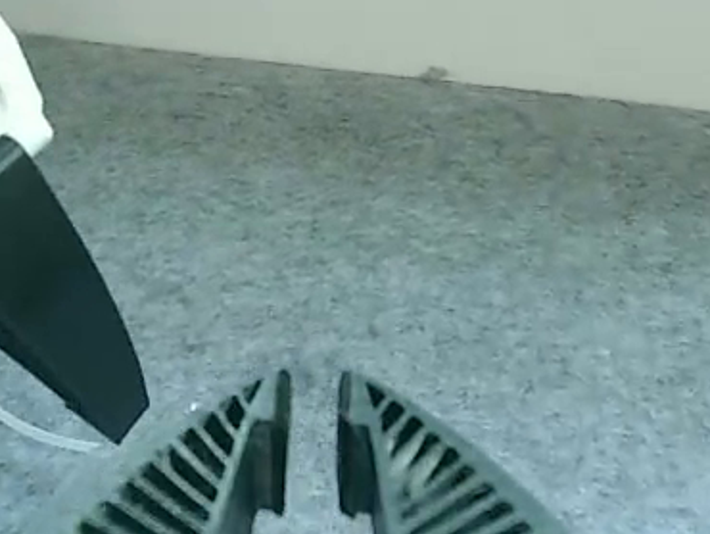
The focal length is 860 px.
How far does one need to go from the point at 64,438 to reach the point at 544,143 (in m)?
0.254

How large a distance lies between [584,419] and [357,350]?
7.6cm

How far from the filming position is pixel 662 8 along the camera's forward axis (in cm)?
41.7

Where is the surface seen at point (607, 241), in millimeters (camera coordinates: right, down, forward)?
(102, -11, 349)

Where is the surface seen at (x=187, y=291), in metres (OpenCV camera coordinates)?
(-0.060, 0.008, 0.307)

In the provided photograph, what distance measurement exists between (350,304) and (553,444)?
85 millimetres

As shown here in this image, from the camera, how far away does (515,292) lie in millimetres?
320

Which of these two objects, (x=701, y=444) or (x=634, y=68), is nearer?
(x=701, y=444)

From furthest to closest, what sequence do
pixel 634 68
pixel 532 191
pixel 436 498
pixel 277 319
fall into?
pixel 634 68 > pixel 532 191 > pixel 277 319 > pixel 436 498

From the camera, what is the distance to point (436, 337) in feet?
0.979

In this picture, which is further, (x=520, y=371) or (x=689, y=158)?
(x=689, y=158)

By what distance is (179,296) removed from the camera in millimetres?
305

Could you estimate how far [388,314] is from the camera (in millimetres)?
305

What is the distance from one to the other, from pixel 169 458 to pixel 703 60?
402 millimetres

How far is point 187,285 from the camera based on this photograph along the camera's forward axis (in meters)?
0.310

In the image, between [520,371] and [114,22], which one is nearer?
[520,371]

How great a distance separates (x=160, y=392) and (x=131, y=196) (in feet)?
0.355

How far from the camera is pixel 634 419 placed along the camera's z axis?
0.906ft

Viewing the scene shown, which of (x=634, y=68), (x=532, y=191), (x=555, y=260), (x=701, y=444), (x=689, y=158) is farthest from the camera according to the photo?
(x=634, y=68)

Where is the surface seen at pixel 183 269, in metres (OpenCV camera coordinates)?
(-0.063, 0.001, 0.316)

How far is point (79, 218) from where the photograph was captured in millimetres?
336

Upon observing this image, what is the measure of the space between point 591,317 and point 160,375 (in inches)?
6.00

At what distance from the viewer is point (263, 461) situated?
0.115 metres
